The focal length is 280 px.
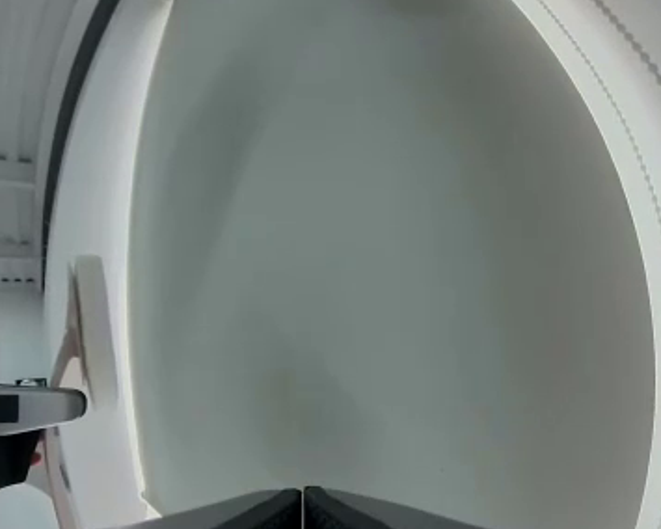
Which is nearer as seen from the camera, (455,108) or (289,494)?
(289,494)

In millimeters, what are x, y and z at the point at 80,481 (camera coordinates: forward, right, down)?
(354, -559, 445)

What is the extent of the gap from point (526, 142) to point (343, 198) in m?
0.128

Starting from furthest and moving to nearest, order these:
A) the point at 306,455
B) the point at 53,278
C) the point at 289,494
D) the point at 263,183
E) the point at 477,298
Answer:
the point at 53,278, the point at 263,183, the point at 306,455, the point at 477,298, the point at 289,494

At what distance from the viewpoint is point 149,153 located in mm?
563

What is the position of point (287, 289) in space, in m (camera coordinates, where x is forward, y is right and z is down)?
(0.245, -0.037, 0.021)

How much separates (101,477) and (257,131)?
0.748 m

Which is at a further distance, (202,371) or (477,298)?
(202,371)

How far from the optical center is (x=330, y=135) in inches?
9.58

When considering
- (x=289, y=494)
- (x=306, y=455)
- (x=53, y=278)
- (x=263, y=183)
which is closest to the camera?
(x=289, y=494)

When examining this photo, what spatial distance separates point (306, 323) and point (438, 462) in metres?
0.144

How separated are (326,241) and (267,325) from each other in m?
0.096

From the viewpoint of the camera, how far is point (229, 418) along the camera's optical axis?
27.2cm

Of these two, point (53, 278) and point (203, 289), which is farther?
point (53, 278)

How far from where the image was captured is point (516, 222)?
15.0cm

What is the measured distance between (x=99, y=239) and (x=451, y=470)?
0.788m

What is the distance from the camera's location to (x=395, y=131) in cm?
20.6

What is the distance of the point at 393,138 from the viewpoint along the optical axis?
20.6cm

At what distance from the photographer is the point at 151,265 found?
18.25 inches

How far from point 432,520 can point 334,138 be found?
25.6 cm

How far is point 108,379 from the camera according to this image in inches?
6.28

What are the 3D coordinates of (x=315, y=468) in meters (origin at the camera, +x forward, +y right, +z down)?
(0.196, -0.009, 0.170)

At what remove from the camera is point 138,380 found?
1.540 ft
